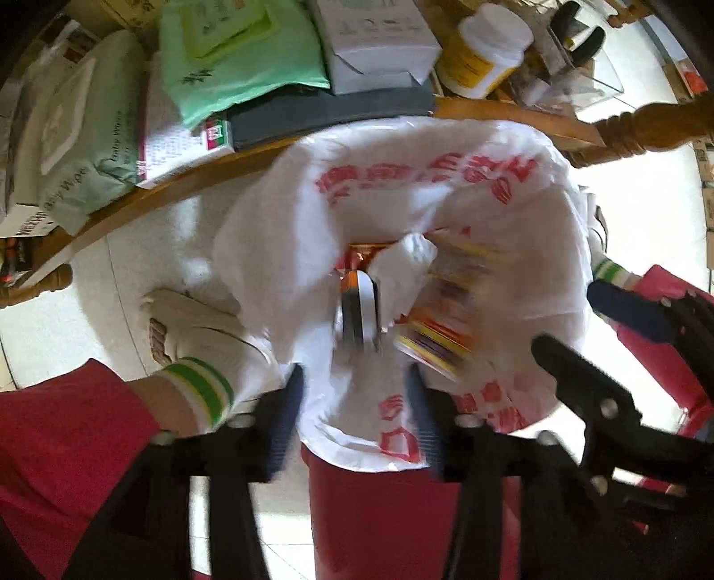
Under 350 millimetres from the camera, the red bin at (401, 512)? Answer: Yes.
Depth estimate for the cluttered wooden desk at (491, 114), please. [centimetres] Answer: Roughly 17 centimetres.
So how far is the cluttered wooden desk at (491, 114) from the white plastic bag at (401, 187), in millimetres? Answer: Best guess: 107 millimetres.
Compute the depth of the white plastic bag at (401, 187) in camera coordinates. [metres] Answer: Somewhere near 0.22 metres.
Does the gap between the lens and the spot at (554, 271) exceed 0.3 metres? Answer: No.
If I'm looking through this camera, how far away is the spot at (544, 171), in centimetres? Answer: I'd say 15 centimetres.
